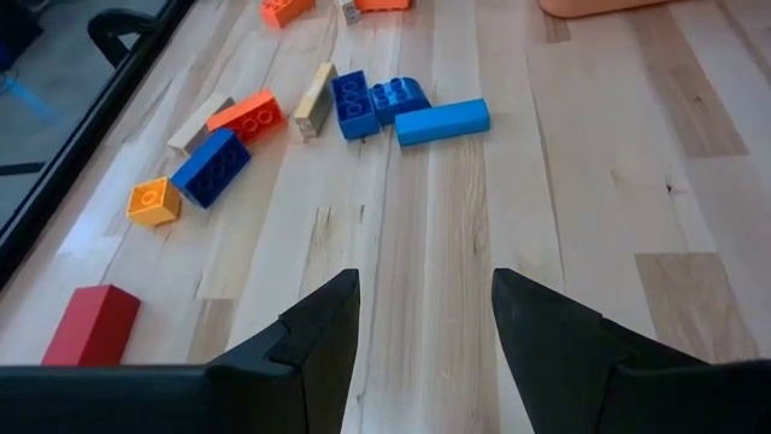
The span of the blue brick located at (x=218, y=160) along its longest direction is 0.065m.
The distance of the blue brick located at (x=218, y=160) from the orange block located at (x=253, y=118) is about 0.054m.
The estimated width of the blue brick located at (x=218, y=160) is 0.038m.
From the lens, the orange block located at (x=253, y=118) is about 0.356m away.
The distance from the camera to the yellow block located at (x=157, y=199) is 0.323m.
